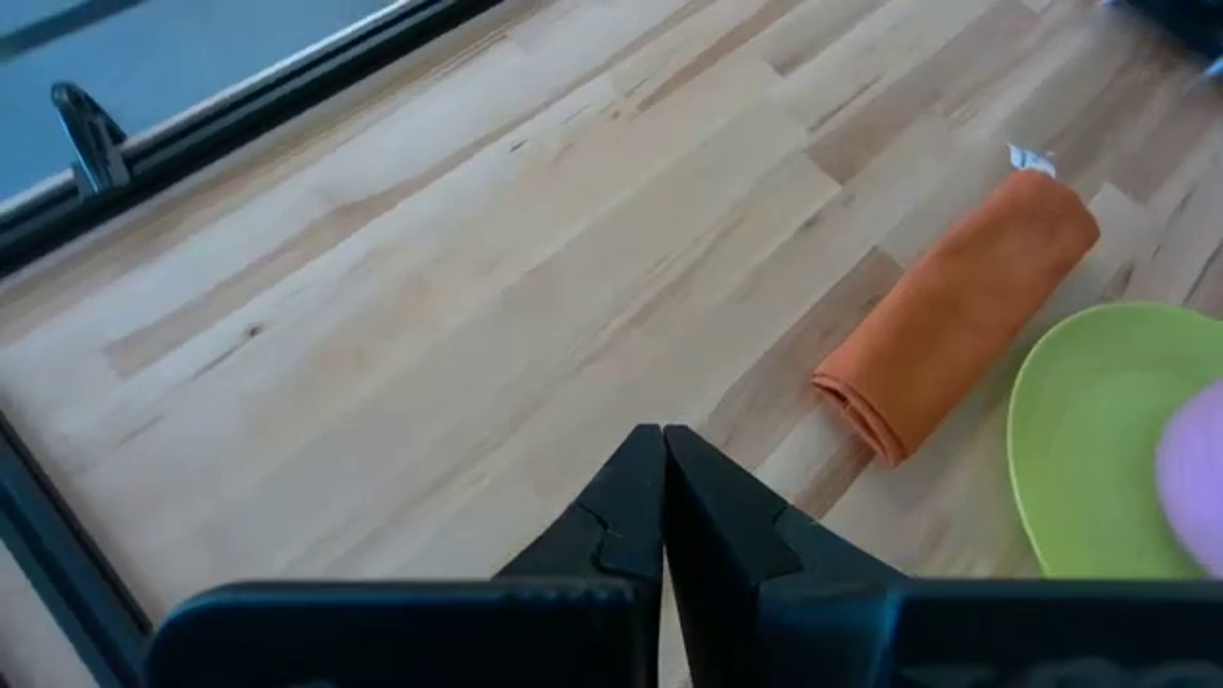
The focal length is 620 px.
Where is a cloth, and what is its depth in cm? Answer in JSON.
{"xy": [956, 314], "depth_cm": 38.8}
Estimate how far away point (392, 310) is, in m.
0.363
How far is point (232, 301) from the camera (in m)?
0.353
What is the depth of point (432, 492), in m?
0.330
